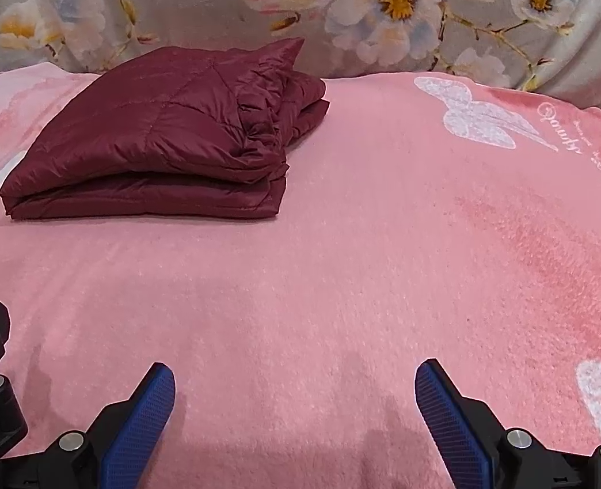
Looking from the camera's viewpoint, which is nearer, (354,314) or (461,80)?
(354,314)

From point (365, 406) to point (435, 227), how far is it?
0.498ft

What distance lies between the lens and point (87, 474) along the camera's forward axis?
57 millimetres

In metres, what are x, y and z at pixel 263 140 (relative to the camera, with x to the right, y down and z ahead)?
(-0.025, -0.072, 0.239)

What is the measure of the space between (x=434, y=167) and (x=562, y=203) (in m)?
0.147

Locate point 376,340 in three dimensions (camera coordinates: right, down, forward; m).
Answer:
(0.037, 0.046, 0.166)

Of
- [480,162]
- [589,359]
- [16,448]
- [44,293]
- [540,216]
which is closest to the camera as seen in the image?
[16,448]

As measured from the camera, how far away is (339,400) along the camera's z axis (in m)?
0.140

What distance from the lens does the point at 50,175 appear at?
0.735 ft

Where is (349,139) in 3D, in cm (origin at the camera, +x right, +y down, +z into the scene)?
(5.2, -11.2, 36.9)

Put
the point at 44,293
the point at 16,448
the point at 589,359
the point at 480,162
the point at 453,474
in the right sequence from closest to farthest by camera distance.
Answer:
the point at 453,474 < the point at 16,448 < the point at 589,359 < the point at 44,293 < the point at 480,162

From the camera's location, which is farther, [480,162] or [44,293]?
[480,162]

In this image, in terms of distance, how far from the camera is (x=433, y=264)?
0.697ft

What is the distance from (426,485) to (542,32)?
0.784 metres

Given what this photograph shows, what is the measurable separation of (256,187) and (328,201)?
57 mm

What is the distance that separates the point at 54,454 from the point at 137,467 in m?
0.025

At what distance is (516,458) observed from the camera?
59 mm

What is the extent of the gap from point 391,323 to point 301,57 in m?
0.567

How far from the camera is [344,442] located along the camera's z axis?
0.407 ft

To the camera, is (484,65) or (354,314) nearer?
(354,314)

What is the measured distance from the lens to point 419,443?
4.82 inches

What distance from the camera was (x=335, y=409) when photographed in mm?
136

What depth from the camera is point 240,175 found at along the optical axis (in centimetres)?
22.6
